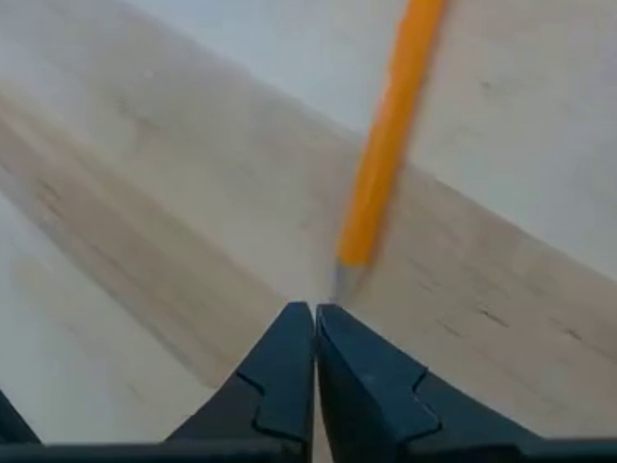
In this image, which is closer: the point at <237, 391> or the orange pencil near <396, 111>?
point at <237, 391>

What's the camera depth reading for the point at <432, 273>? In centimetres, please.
11.7

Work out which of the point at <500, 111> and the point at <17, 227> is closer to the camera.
point at <500, 111>

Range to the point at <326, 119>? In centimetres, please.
12.8

